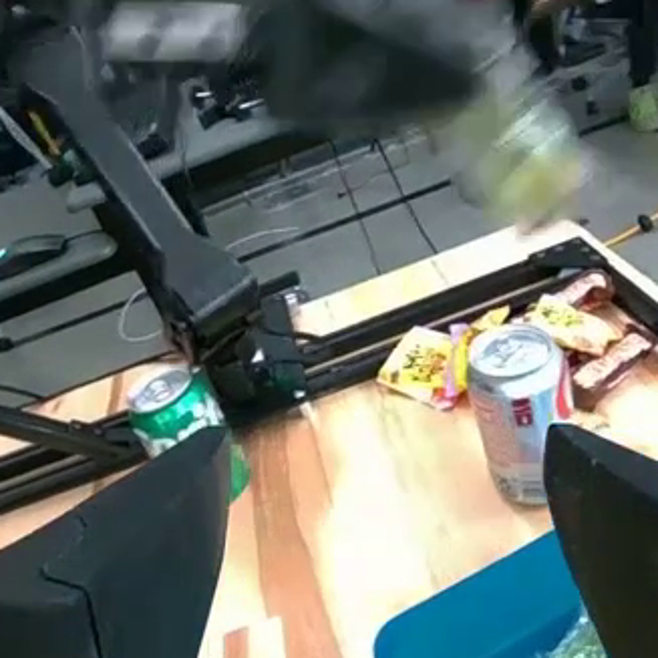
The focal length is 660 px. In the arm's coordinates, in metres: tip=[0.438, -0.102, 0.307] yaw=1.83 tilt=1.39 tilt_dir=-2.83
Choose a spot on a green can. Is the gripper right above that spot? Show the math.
Green can: at (172, 399)
Going straight down, the gripper lands: below the picture
Error right in the picture: about -0.195 m
Error up in the picture: about 0.321 m
Picture right, in the arm's axes = (cos(yaw), sin(yaw)) = (cos(1.83), sin(1.83)) = (-0.256, 0.967)
Picture up, in the arm's axes = (-sin(yaw), cos(yaw)) = (-0.967, -0.256)
Move = error right * picture right + error up * picture up = -0.195 * (-0.256, 0.967) + 0.321 * (-0.967, -0.256) = (-0.260, -0.271) m
New position = tip + move = (0.438, -0.102) + (-0.260, -0.271) = (0.178, -0.373) m
Distance to move = sqrt((-0.260)^2 + (-0.271)^2) = 0.376 m
Lined up (within 0.02 m)? 0.376 >= 0.02, so no
